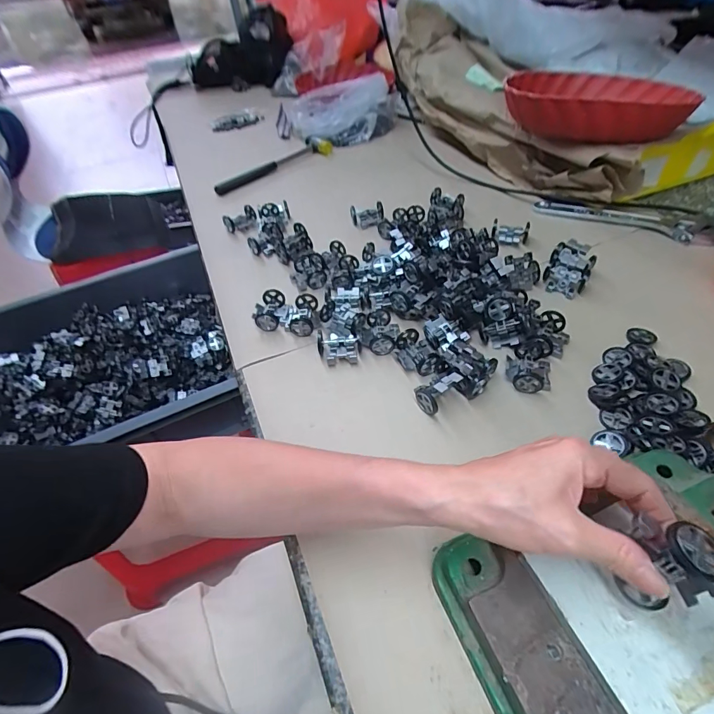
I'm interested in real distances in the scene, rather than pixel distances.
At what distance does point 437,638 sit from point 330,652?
73 millimetres

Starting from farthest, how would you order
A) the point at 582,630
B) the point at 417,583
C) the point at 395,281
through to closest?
the point at 395,281 → the point at 417,583 → the point at 582,630

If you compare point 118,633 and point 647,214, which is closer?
point 118,633

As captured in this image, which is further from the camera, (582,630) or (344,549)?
(344,549)

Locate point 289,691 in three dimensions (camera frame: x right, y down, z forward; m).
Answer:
(-0.065, 0.321, 0.398)

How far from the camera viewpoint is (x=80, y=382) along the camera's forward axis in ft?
2.263

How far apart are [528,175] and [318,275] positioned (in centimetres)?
38.9

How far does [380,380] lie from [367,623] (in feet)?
0.725

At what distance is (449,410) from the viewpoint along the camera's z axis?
1.332 feet

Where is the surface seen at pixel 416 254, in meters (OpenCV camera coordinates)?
(0.073, -0.127, 0.513)

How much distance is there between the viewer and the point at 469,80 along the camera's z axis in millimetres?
789

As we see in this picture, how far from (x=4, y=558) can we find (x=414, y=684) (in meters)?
0.245

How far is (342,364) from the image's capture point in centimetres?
45.0

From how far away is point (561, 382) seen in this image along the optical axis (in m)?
0.413

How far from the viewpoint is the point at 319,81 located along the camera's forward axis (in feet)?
3.305

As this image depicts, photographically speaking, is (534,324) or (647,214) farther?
(647,214)

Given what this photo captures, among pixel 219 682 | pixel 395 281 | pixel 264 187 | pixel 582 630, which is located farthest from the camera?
pixel 264 187

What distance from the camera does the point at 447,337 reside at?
45.2 centimetres

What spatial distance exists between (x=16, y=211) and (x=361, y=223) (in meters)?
1.089

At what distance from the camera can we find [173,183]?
2.229m

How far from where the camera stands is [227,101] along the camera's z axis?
1039 mm

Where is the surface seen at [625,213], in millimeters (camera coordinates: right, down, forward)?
(381, -204, 588)

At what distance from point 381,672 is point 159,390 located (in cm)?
55.7
